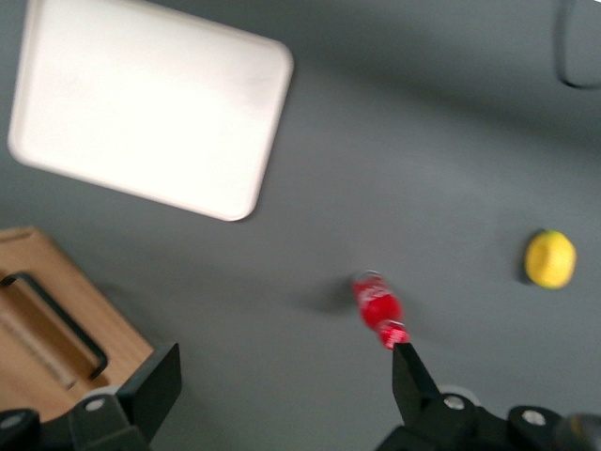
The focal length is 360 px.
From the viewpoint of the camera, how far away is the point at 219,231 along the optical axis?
1.870 feet

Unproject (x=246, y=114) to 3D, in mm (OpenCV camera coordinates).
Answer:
(-88, -168, 544)

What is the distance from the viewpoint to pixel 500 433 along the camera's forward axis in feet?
0.300

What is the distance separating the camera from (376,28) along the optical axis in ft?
1.719

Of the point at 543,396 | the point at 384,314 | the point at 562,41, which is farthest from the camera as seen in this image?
the point at 543,396

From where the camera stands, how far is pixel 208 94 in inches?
21.25

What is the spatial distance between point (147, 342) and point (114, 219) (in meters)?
0.211

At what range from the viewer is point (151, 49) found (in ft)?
1.742

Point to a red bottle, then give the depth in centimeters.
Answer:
(378, 309), 44.4 centimeters

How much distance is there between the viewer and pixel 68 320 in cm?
46.3

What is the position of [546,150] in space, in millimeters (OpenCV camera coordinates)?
(368, -115, 546)

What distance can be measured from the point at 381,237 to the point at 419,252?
6.5 cm

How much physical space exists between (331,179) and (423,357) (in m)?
0.330

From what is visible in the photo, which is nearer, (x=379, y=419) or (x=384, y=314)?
(x=384, y=314)

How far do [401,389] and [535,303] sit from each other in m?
0.573

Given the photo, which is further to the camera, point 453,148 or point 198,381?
point 198,381

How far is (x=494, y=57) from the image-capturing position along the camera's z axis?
1.734 feet

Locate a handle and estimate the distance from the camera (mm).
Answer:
(62,315), 461 mm

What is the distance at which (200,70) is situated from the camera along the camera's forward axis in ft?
1.755
